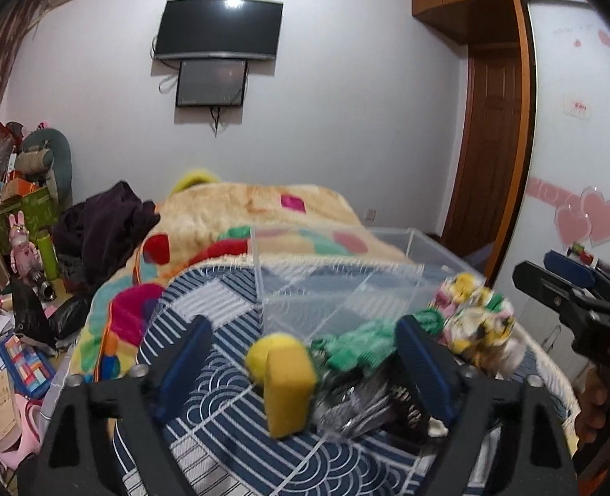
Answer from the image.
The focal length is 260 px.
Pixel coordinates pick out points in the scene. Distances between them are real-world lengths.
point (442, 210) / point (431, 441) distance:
2.48 meters
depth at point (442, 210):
2.22 meters
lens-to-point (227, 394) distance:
0.18 meters
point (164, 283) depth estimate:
0.47 meters
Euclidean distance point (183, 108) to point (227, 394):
1.54 meters
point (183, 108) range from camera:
1.21 meters
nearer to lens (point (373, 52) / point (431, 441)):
point (431, 441)
